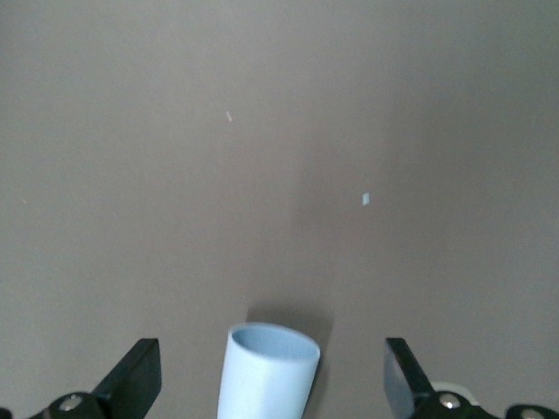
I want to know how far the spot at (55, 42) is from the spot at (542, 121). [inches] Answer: 19.6 inches.
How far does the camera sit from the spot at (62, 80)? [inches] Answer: 14.9 inches.
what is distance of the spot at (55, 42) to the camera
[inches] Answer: 15.1 inches.
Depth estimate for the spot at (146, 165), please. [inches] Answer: 14.6 inches.
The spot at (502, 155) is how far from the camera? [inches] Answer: 15.0 inches.
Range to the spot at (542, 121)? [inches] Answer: 15.2 inches.
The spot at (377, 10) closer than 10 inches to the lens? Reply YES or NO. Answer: NO.
